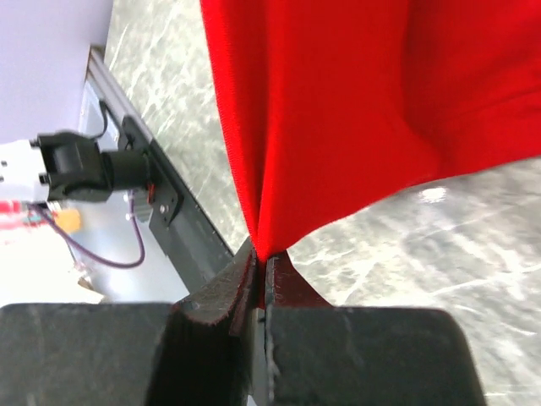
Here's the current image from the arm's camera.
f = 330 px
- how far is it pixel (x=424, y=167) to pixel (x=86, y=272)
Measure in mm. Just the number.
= 877
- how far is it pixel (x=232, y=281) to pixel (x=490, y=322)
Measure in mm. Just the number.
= 214
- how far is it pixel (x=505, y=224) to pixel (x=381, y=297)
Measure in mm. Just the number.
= 111
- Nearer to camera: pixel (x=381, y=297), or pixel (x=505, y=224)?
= pixel (x=505, y=224)
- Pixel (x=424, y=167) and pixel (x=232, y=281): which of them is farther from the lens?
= pixel (x=424, y=167)
